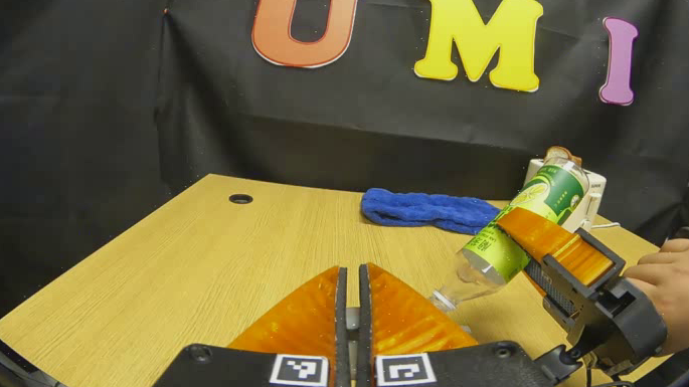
point (362, 169) or the big wooden desk @ (189, 261) in front: the big wooden desk @ (189, 261)
sensor-to-point (103, 102) distance: 59.2 centimetres
estimated 3D distance, point (97, 11) to the big wooden desk @ (189, 261): 69.0 centimetres
point (223, 341) range from camera: 28.6 centimetres
distance camera to point (97, 11): 47.1 centimetres
